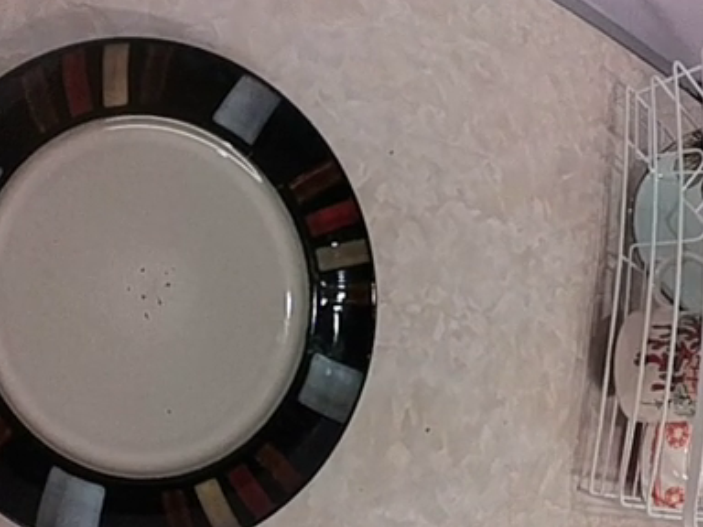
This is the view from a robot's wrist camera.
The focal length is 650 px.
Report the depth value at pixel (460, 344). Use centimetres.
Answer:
It's roughly 40.2 centimetres from the lens.
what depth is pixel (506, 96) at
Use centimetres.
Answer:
Somewhere near 46.3 centimetres.
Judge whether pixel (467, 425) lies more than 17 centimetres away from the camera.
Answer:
Yes.
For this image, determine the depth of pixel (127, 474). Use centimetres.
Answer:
Around 25.0 centimetres.
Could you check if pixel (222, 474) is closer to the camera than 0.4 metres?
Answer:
Yes.
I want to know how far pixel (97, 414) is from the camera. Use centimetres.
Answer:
About 25.0 centimetres.
